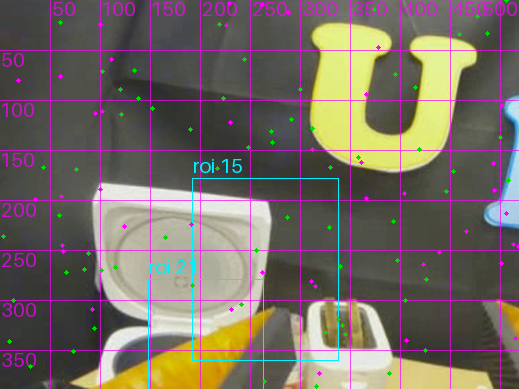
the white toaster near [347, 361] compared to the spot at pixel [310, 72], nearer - the white toaster near [347, 361]
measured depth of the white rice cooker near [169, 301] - 72.3 cm
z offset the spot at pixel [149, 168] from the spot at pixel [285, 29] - 17.7 cm
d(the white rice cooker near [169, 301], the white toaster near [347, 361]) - 31.8 cm
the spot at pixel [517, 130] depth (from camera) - 77.3 cm
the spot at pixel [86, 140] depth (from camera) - 108.8 cm
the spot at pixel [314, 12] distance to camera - 94.3 cm
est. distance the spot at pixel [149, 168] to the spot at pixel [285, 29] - 54.9 cm
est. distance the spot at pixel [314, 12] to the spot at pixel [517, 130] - 57.7 cm
